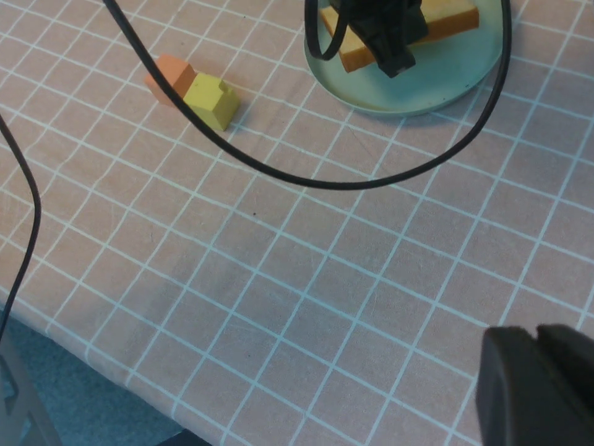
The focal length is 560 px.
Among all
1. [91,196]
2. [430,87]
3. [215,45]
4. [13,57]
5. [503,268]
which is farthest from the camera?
[13,57]

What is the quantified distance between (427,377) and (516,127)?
224 millimetres

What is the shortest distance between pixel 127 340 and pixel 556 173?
1.240ft

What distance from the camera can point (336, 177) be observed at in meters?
0.494

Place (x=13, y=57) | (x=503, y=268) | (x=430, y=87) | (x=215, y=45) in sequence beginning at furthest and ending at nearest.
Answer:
(x=13, y=57) > (x=215, y=45) > (x=430, y=87) > (x=503, y=268)

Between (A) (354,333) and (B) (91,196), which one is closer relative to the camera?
(A) (354,333)

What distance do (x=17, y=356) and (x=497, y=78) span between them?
1.712 feet

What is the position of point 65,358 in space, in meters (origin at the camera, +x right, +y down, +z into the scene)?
(-0.547, 0.322, 1.337)

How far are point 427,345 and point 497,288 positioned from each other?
0.068 m

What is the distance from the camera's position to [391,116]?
496 millimetres

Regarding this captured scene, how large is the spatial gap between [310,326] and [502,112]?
0.806 feet

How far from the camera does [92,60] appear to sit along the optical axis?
622mm

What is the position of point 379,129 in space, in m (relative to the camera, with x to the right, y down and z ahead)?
(0.074, -0.084, 0.504)

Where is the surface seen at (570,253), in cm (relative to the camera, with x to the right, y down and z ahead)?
(20.6, 2.3, 42.2)

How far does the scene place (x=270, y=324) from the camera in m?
0.452

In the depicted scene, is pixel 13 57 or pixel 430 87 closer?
pixel 430 87

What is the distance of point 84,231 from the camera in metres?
0.530

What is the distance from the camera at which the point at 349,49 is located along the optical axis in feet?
1.567

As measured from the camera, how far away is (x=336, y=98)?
509 millimetres

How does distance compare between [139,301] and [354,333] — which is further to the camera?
[139,301]

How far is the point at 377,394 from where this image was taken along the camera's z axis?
1.350ft

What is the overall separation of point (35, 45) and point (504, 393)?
69.3cm

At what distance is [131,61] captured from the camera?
23.93 inches
